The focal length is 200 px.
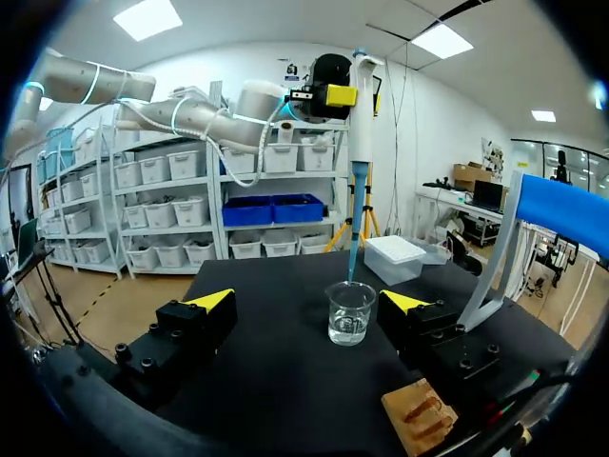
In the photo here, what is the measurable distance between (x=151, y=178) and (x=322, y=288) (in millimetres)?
1840

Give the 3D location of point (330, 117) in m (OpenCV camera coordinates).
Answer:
(0.035, -0.164, 0.284)

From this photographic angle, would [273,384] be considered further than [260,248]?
No

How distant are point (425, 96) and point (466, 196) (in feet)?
5.603

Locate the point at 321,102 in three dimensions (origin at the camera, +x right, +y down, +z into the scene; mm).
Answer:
(18, -168, 247)

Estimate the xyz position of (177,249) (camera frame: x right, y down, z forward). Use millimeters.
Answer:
(-1224, 259, 1583)

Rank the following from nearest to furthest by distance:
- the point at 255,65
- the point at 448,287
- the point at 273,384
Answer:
the point at 273,384 → the point at 448,287 → the point at 255,65

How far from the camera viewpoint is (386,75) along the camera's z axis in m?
2.007

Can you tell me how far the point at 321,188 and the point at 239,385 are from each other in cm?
215.8

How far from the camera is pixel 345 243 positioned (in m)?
1.963

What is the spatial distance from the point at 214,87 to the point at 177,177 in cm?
83.6

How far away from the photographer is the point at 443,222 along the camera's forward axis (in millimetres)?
2627

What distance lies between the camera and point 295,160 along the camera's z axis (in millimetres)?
1525

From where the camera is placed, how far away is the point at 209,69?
1601mm

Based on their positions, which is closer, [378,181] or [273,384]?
[273,384]

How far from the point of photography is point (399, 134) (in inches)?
89.13

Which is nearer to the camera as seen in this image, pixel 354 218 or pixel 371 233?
pixel 354 218

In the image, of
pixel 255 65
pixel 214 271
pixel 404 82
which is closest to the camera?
pixel 214 271

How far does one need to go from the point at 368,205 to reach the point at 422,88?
85.37 inches

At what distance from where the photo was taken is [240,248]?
68.23 inches

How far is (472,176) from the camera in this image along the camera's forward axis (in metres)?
2.265

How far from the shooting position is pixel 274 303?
13.95 inches

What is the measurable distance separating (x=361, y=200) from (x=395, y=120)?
2.577 m
